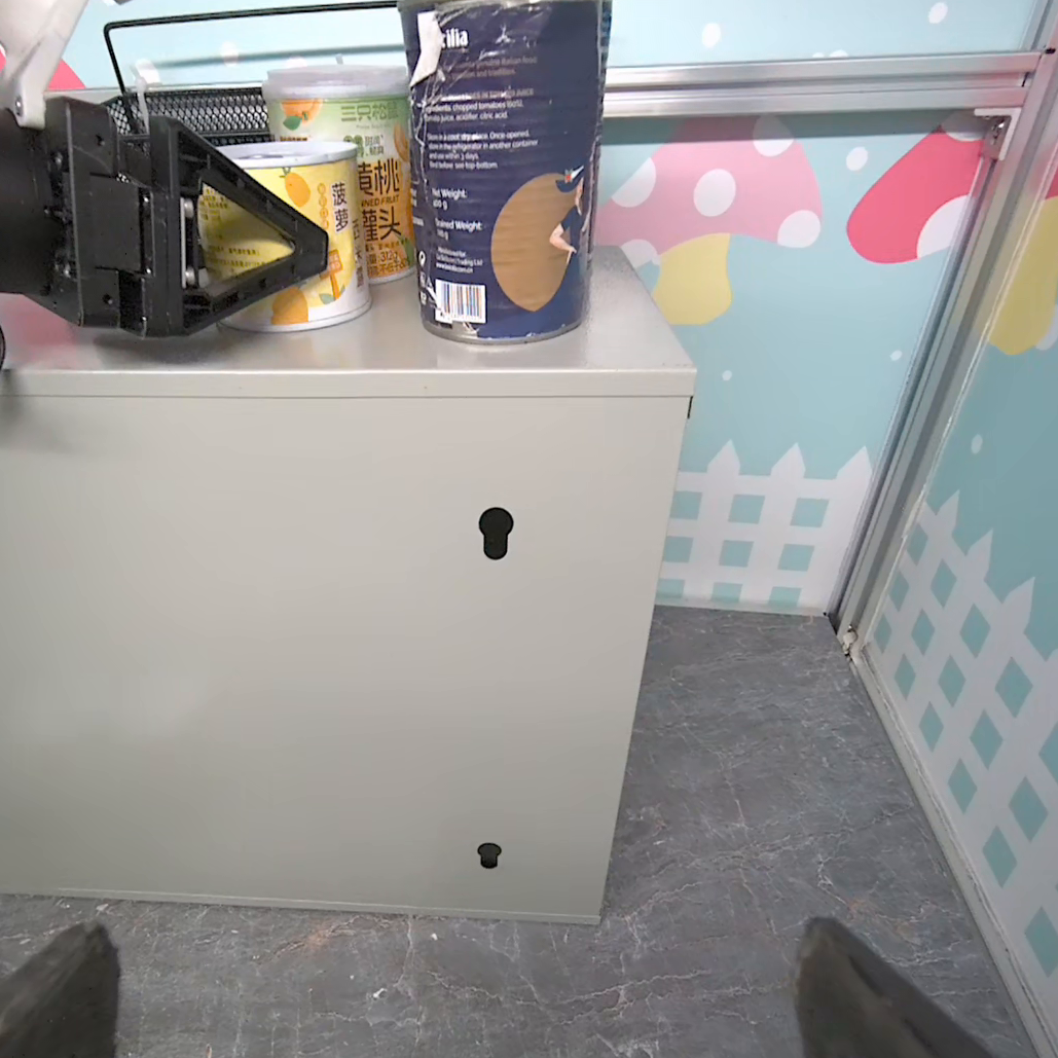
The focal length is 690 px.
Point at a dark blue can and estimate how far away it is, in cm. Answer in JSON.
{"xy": [508, 52], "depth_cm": 22.9}
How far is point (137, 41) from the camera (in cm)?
56.5
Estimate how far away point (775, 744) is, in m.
0.570
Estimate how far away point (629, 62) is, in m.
0.522
